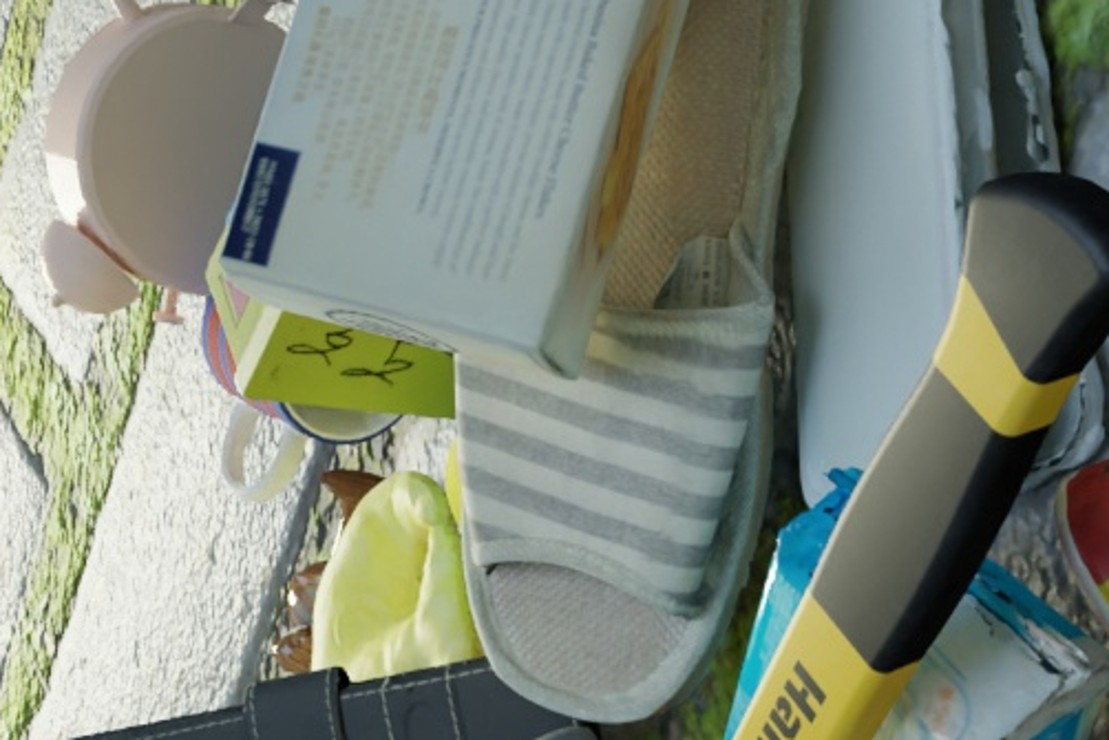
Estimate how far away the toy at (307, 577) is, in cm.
89.6
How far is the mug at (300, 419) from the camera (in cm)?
88.8
